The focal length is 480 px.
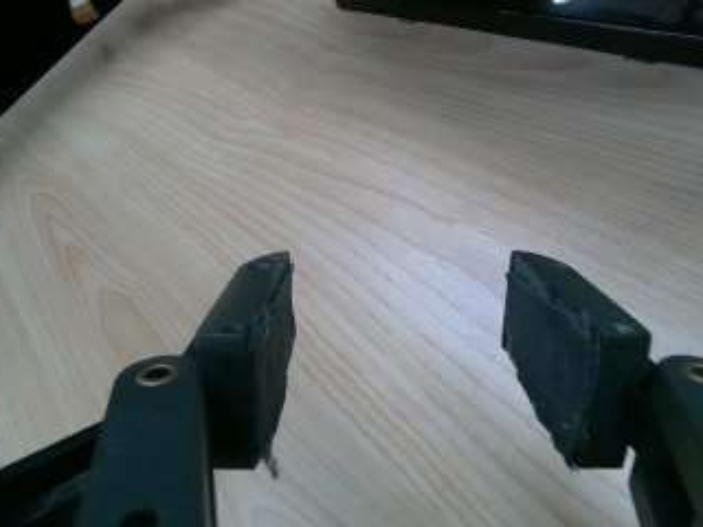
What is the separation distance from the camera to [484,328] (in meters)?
0.165

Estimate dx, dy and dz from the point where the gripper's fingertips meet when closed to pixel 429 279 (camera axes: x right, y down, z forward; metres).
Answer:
(0.019, 0.000, 0.071)

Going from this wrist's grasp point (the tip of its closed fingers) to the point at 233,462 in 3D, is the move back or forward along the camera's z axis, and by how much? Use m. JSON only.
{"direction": "back", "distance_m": 0.038}

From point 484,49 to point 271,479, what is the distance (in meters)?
0.215

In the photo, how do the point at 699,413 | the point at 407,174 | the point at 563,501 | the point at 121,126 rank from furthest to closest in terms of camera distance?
the point at 121,126
the point at 407,174
the point at 563,501
the point at 699,413

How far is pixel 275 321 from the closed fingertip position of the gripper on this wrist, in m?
0.041

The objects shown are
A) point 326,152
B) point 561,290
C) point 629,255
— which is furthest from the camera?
point 326,152

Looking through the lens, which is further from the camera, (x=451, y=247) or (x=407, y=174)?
(x=407, y=174)

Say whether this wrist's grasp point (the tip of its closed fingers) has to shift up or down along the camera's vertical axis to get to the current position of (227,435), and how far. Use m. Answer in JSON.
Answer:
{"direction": "down", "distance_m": 0.020}

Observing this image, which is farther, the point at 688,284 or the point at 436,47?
the point at 436,47

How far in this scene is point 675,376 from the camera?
63 millimetres

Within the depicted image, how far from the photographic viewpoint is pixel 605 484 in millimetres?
129

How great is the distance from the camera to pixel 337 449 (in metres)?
0.165

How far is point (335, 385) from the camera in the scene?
6.99 inches

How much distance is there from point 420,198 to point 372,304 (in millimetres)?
51

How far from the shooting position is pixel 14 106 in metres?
0.462

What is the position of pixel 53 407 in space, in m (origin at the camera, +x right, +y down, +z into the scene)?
(-0.145, 0.070, 0.234)

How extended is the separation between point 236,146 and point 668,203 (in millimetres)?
217

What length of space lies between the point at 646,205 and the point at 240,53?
27.5 centimetres

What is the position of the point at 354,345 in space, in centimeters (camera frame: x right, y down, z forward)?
(0.1, 3.1, 18.2)

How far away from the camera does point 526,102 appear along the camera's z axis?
0.677 feet

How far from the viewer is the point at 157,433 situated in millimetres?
56

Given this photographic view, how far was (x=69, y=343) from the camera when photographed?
9.97 inches

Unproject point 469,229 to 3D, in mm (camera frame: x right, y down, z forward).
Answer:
(46, -13, 187)

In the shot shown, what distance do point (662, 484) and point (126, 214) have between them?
0.296m

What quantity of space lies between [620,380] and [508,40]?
207mm

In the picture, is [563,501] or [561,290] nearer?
[561,290]
